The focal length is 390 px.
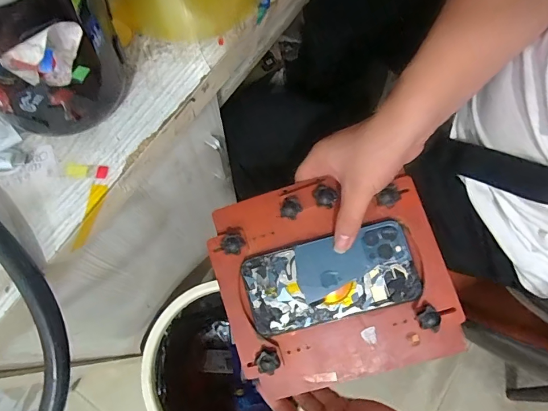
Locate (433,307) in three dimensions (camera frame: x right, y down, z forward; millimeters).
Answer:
(144, 93, 368)

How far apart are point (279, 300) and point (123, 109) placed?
23.3cm

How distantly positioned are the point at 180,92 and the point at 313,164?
180 mm

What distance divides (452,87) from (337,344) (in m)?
0.251

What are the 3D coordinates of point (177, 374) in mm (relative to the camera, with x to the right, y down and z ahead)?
(-194, 338, 775)

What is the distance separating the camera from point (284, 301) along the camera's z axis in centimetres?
38.4

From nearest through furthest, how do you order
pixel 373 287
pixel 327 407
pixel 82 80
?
1. pixel 82 80
2. pixel 373 287
3. pixel 327 407

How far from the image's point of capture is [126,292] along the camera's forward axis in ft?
1.990

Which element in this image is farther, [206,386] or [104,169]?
[206,386]

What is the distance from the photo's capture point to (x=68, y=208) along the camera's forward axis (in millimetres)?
219

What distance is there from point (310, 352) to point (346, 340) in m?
0.037

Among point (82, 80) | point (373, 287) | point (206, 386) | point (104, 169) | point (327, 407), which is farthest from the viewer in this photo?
point (206, 386)

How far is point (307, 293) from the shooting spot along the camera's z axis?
0.383m

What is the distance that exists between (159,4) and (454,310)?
0.345 meters

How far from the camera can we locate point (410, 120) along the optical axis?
1.089 ft

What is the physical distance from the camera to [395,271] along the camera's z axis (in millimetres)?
378

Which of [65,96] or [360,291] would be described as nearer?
[65,96]

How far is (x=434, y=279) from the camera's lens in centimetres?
37.6

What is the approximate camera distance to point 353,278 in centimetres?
38.1

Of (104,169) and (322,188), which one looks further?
(322,188)

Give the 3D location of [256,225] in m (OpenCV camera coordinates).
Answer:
(-0.018, 0.020, 0.402)

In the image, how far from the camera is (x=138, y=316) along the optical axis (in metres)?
0.634

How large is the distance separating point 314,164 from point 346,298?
0.433ft
